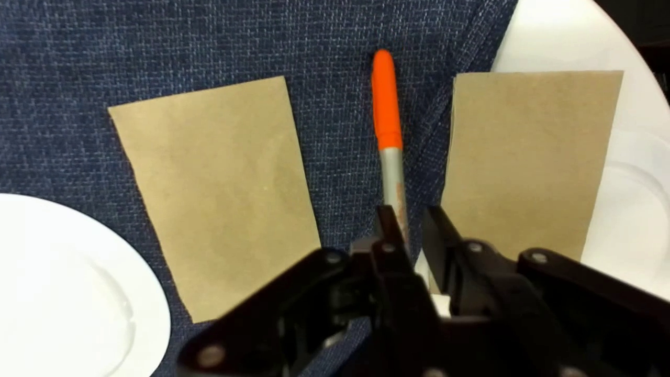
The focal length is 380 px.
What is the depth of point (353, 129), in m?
0.241
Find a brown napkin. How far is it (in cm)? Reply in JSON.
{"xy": [210, 139], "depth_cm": 23.8}
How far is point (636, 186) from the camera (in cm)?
26.1
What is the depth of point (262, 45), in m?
0.221
